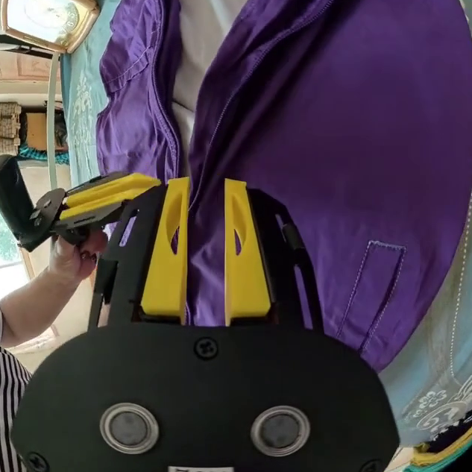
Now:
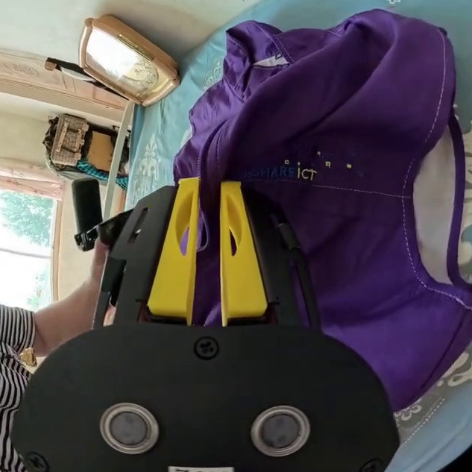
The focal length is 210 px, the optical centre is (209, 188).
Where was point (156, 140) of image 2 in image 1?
[85, 74]
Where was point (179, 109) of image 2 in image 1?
[101, 33]
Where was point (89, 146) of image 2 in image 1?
[26, 129]
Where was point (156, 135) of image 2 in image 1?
[84, 69]
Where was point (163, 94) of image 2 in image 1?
[86, 31]
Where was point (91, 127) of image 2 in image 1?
[23, 109]
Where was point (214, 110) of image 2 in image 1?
[131, 6]
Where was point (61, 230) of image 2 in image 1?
hidden
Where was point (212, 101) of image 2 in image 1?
[129, 1]
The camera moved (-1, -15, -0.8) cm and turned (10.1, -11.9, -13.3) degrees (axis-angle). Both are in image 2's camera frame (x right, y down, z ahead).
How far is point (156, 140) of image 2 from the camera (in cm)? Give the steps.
In image 1: (85, 74)
Lens distortion: too large to triangulate
Estimated depth: about 62.1 cm
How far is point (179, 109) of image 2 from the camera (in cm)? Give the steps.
In image 1: (101, 33)
Lens distortion: too large to triangulate
Estimated depth: about 51.3 cm
